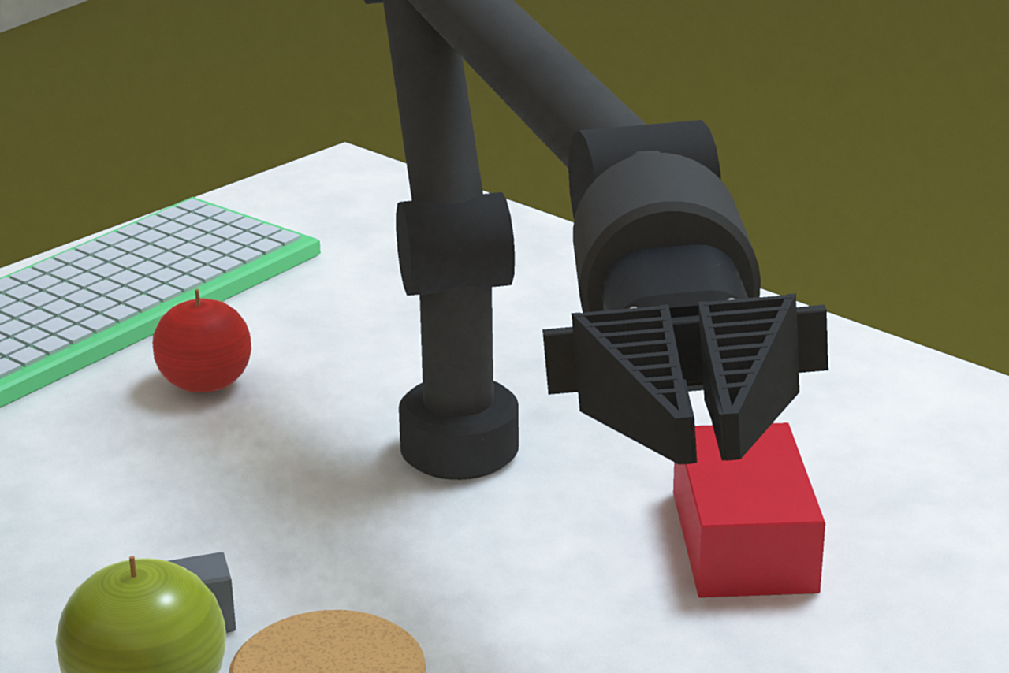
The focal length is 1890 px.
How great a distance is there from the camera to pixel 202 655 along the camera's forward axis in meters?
0.852

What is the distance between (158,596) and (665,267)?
30.4 centimetres

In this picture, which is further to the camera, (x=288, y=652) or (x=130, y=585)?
(x=130, y=585)

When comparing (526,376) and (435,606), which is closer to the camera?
(435,606)

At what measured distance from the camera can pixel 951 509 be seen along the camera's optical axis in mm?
1033

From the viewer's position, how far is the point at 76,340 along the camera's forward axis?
1191 millimetres

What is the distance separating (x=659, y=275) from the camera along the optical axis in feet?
2.224

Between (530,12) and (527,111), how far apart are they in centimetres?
355.2

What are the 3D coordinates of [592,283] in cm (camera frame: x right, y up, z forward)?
(3.3, 2.0, 71.6)

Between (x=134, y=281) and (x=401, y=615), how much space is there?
41.5cm

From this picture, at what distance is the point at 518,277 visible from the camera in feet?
4.282

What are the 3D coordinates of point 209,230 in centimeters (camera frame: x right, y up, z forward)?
(-21.0, 7.5, 134.1)

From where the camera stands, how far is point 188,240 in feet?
4.354

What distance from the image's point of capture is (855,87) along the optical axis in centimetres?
391.2

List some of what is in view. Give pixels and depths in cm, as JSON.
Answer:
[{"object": "box", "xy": [750, 518], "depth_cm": 94.6}]

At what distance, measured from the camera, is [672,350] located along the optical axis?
62.3 cm

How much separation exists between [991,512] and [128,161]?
2770 mm

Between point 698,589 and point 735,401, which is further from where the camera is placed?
point 698,589
